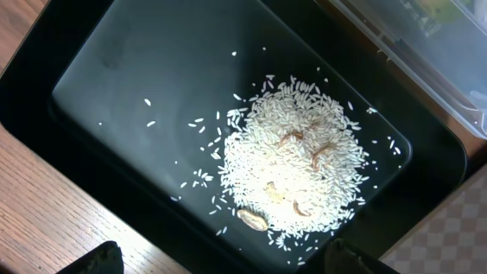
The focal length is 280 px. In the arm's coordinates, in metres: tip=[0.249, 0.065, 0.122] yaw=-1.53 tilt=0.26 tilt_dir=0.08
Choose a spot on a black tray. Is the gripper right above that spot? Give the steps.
Black tray: at (154, 56)
Where the gripper would land: (223, 167)
Error right in the picture: about -0.052 m
Error up in the picture: about 0.083 m
Picture right, in the arm's axes = (cos(yaw), sin(yaw)) = (cos(-1.53), sin(-1.53)) = (0.041, -0.999)
Picture up, in the arm's axes = (-sin(yaw), cos(yaw)) = (0.999, 0.041)
Move = error right * picture right + error up * picture up = -0.052 * (0.041, -0.999) + 0.083 * (0.999, 0.041) = (0.081, 0.055) m
New position = tip + move = (0.249, 0.065) + (0.081, 0.055) = (0.330, 0.120) m
Length of the move = sqrt(0.081^2 + 0.055^2) = 0.098 m
Lined up (within 0.02 m)? 0.098 >= 0.02, so no
